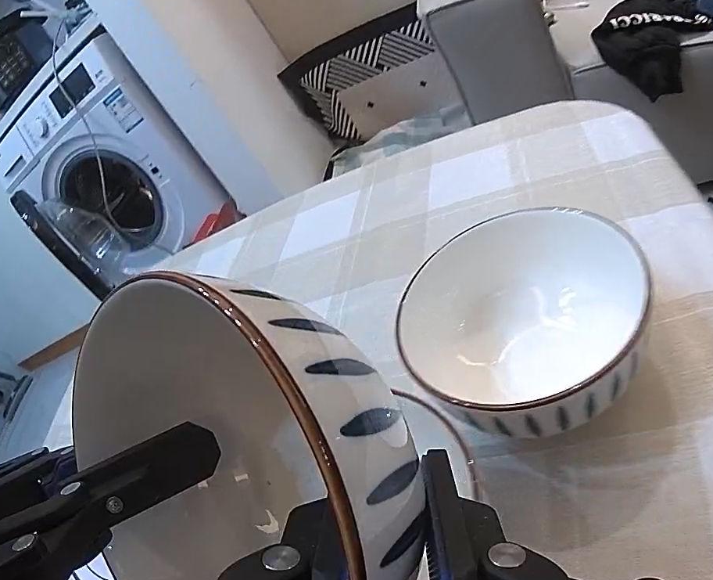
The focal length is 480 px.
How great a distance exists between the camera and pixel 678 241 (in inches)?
9.61

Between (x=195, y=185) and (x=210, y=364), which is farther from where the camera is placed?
(x=195, y=185)

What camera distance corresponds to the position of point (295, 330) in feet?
0.313

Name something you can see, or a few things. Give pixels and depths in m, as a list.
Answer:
- washing machine (100, 173): 1.155 m

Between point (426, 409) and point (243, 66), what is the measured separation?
1.282m

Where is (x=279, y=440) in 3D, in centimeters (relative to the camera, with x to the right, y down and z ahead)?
(-2.5, 4.7, 14.5)

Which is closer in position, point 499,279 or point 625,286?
point 625,286

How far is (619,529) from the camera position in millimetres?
159

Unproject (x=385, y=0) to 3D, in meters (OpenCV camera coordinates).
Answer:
(0.073, -0.908, 1.296)

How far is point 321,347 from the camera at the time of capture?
0.096 m

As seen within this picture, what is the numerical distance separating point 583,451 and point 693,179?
0.864 metres

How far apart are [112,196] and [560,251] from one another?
1289mm

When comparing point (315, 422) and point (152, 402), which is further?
point (152, 402)

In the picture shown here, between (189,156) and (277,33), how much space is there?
59.5cm

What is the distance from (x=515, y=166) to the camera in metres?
0.380

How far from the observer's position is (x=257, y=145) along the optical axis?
46.37 inches

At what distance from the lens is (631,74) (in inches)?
24.99

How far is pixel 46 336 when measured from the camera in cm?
192.4
